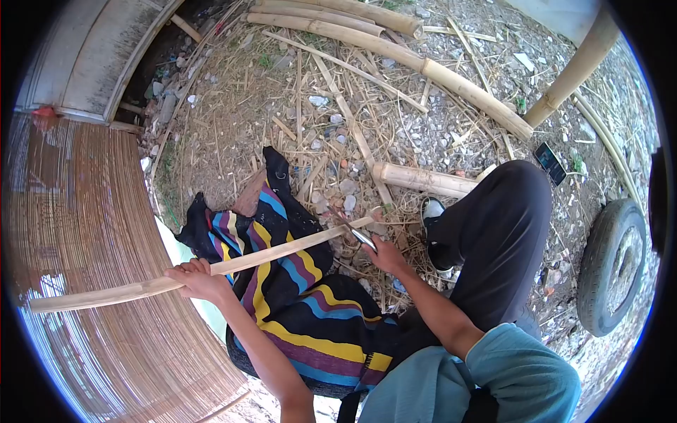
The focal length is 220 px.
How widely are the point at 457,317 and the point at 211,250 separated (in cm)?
105.6

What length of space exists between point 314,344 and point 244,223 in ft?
2.090

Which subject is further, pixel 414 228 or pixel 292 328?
pixel 414 228

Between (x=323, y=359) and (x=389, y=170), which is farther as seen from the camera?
(x=389, y=170)

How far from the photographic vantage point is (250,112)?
2.995ft

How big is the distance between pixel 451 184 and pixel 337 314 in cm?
49.5

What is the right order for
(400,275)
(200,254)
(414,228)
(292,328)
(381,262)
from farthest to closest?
(200,254) > (414,228) > (381,262) > (400,275) > (292,328)

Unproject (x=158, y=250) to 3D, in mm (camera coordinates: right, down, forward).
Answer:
(-1106, 304, 1007)

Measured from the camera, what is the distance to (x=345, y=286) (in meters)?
0.663

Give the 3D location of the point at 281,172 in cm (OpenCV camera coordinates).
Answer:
(-19.7, -11.1, 78.9)

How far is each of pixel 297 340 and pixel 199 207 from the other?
2.975 feet

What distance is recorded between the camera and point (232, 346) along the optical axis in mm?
329

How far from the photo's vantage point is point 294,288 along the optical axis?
52.0 centimetres

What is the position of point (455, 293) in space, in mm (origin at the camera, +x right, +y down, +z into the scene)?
(258, 192, 378)

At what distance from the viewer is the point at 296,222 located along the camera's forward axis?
78.1 cm

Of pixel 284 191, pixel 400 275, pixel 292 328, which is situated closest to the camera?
pixel 292 328

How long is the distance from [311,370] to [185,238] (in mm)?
933

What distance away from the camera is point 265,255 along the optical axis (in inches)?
17.00

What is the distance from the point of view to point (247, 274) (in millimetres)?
572

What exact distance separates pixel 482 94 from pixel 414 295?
692 mm

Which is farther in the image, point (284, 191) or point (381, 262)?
point (284, 191)

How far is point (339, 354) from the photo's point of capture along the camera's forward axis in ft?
1.191

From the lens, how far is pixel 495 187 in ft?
0.832
